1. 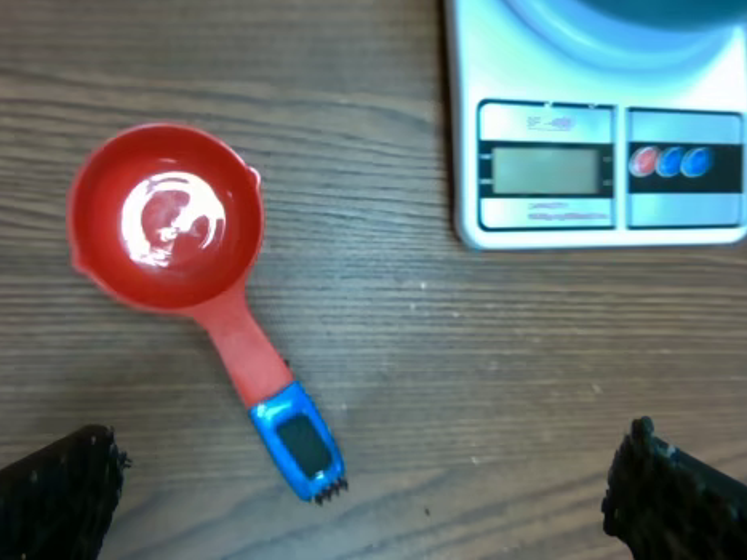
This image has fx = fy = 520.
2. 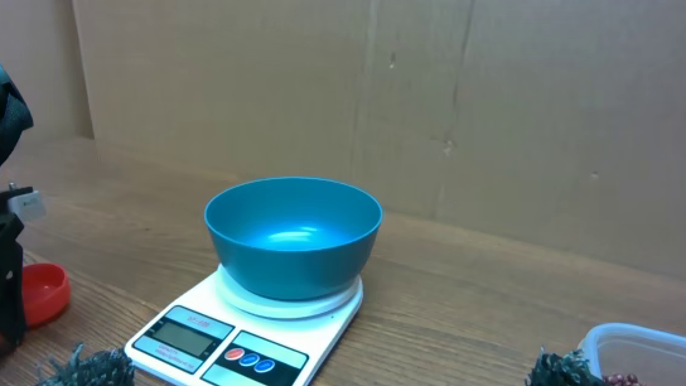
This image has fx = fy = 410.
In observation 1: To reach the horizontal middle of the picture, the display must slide left.
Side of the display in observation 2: left.
